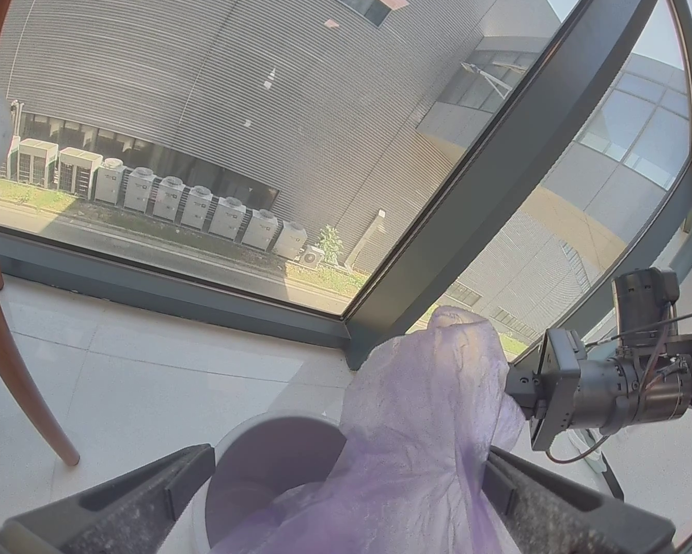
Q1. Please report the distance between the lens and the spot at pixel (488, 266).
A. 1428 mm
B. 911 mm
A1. B

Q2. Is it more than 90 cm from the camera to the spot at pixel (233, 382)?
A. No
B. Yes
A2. A

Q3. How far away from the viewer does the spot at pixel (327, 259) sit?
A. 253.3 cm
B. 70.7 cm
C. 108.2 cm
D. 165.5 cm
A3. B

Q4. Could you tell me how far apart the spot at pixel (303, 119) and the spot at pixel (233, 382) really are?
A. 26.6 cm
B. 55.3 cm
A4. B

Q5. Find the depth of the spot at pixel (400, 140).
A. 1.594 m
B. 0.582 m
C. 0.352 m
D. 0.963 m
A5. B

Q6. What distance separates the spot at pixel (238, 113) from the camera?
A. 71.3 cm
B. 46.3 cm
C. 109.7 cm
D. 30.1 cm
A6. B

